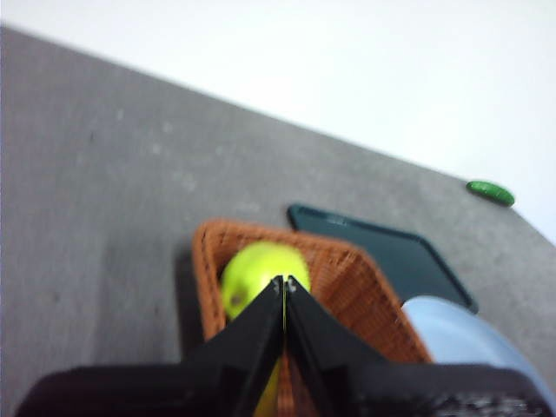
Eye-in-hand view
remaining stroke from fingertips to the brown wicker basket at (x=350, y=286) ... 25.0 centimeters
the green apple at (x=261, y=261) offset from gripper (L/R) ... 1.8 centimeters left
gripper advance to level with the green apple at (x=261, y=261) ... 16.5 centimeters
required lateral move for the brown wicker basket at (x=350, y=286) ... right
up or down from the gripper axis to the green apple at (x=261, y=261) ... down
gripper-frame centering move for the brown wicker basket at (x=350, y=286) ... 6.7 centimeters right and 14.7 centimeters down
